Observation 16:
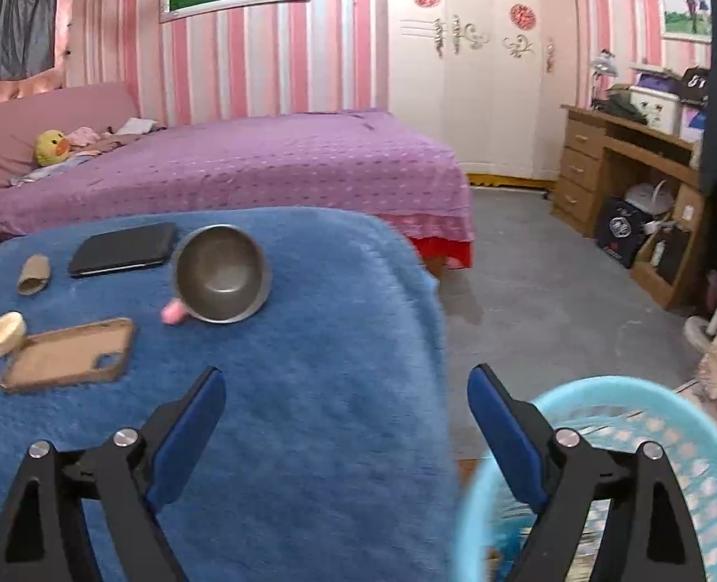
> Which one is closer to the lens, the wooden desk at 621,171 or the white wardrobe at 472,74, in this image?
the wooden desk
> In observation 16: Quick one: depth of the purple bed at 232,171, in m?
0.90 m
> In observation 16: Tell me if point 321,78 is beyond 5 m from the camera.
no
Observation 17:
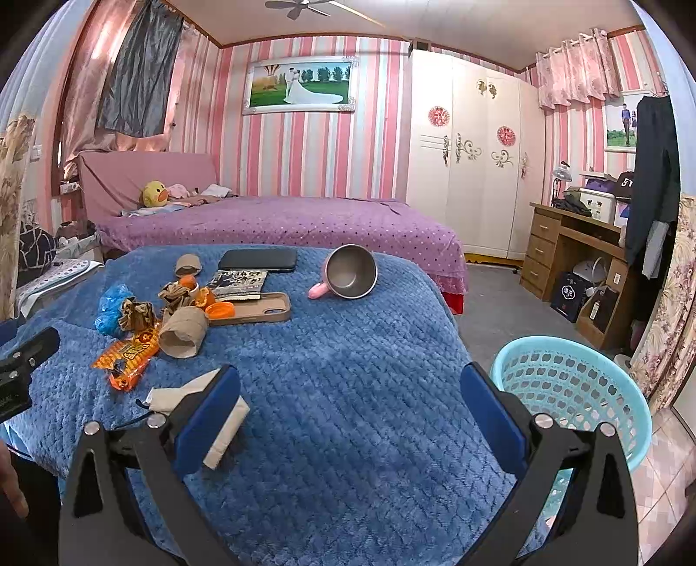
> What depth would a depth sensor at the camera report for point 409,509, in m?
0.13 m
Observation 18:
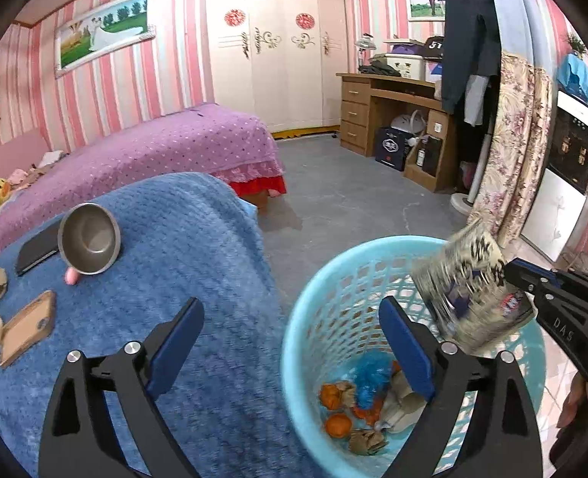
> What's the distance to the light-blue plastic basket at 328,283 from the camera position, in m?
0.20 m
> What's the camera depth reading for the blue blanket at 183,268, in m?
0.20 m
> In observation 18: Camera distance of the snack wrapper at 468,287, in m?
0.16 m
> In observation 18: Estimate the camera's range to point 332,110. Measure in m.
2.43 m
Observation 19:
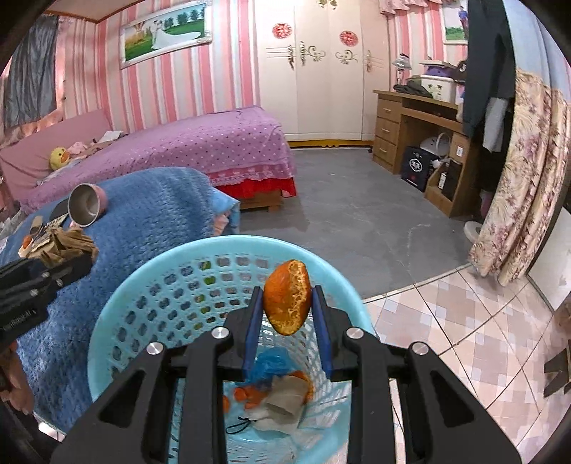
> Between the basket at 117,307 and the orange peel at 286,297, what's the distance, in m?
0.19 m
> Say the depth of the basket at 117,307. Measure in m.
0.17 m
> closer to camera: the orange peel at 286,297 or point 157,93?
the orange peel at 286,297
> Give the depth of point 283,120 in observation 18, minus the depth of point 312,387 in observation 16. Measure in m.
2.07 m
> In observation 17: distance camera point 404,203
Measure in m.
2.36 m
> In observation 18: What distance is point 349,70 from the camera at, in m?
2.22 m
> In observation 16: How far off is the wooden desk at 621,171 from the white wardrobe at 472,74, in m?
1.20 m
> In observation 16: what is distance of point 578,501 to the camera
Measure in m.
0.05 m
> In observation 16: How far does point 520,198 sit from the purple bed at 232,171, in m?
2.01 m
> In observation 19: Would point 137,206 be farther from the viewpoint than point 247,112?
no
